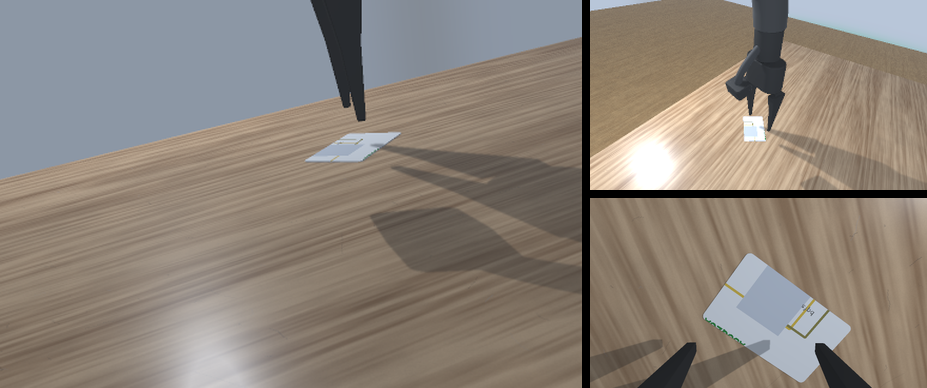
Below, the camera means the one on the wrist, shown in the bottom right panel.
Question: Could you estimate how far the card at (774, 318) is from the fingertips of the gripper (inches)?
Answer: The card at (774, 318) is 1.3 inches away.

